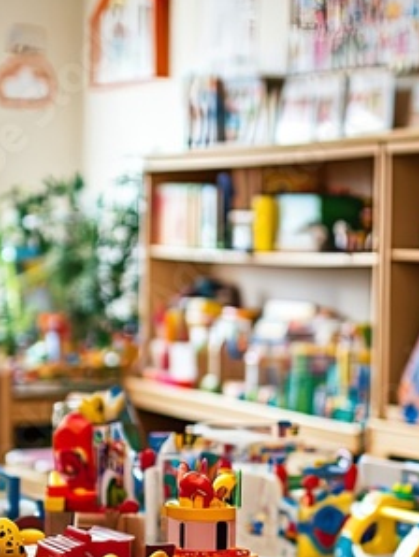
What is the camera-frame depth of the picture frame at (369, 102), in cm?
533.2
